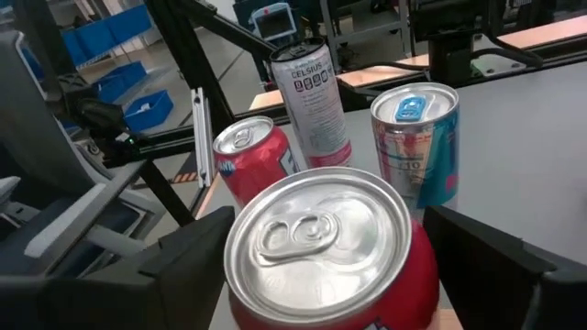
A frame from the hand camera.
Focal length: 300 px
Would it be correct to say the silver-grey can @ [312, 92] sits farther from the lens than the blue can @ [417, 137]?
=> yes
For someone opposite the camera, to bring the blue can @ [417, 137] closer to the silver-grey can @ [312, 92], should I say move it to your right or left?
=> right
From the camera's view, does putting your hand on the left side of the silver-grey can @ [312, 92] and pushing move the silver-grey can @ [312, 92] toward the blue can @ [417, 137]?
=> yes
